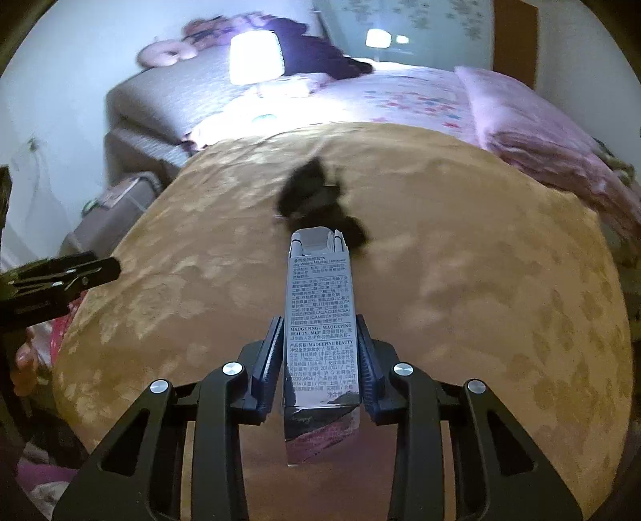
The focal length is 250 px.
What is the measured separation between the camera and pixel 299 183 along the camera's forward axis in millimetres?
168

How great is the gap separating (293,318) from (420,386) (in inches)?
2.42

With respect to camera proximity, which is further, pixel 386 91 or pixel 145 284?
pixel 386 91

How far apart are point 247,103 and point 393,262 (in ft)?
3.636

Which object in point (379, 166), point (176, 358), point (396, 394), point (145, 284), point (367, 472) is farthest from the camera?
point (379, 166)

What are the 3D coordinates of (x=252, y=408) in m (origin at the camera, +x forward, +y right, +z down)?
(0.066, -0.021, 0.045)

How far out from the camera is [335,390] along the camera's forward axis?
0.088m

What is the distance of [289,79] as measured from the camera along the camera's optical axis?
989 mm

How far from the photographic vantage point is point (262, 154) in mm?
288

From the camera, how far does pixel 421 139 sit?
0.295 meters

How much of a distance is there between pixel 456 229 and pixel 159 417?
0.223m

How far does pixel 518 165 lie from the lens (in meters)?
0.441

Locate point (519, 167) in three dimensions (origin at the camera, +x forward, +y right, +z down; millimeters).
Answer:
(443, 515, -248)

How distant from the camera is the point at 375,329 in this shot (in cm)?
14.5

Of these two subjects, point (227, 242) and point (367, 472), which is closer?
point (367, 472)

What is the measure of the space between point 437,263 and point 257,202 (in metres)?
0.169

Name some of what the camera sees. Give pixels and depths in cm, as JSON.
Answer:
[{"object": "long silver carton", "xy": [321, 317], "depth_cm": 10.6}, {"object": "crumpled black bag", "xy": [317, 196], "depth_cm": 16.4}]

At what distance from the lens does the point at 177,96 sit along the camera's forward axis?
2.487 feet
